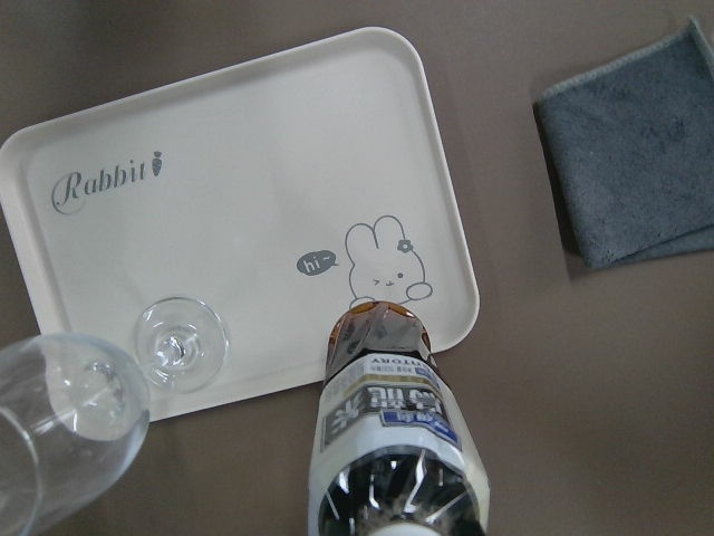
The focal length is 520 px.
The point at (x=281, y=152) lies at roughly 35.5 centimetres from the camera.
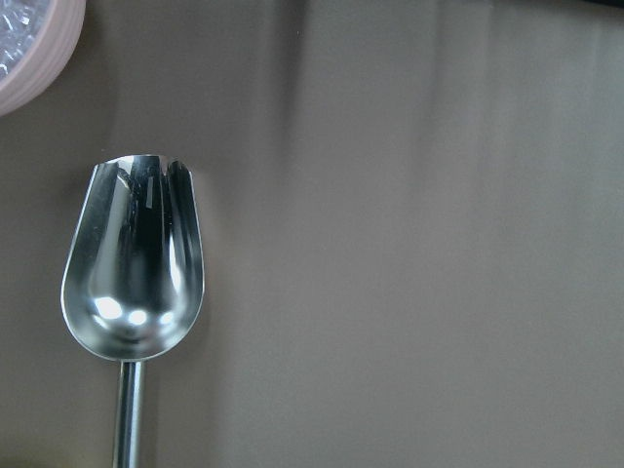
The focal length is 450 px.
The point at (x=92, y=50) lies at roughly 32.9 centimetres from the camera.
